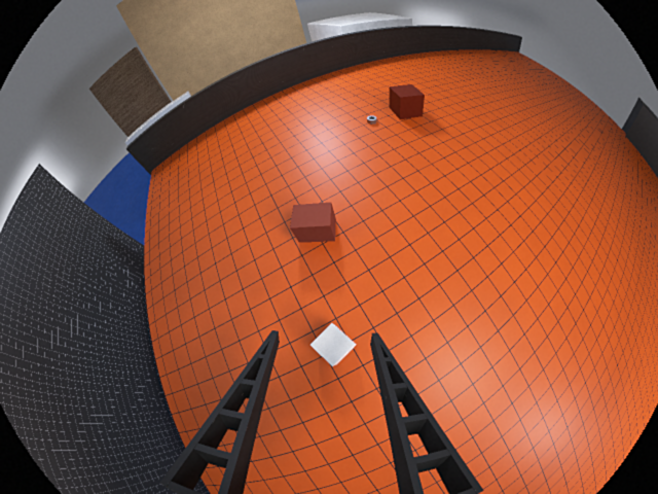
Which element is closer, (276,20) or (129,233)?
(276,20)

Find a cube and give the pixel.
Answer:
(332, 345)

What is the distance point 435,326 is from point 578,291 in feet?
0.763

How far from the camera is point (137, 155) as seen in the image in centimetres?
39.8

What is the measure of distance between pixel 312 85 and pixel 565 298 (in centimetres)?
65.3

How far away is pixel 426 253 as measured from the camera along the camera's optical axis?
23.7 cm

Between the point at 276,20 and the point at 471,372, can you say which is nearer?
the point at 471,372

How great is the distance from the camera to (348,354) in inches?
8.13

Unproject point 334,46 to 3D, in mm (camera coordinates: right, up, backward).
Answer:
(15, 522, -429)

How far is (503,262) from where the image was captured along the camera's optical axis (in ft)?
0.696

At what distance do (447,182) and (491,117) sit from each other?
250 mm

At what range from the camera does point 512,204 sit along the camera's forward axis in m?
0.240

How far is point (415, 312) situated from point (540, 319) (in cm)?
16.4

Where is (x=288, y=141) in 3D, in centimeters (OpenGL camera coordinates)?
(-7.2, 18.6, -36.7)

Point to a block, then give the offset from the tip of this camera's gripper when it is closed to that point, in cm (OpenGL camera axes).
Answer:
(314, 222), offset (-1.3, 8.8, -9.3)

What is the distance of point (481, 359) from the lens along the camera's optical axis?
17.5 cm

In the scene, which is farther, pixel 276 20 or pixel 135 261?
pixel 276 20

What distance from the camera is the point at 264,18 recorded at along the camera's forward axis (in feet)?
2.372

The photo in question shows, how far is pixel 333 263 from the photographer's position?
252mm
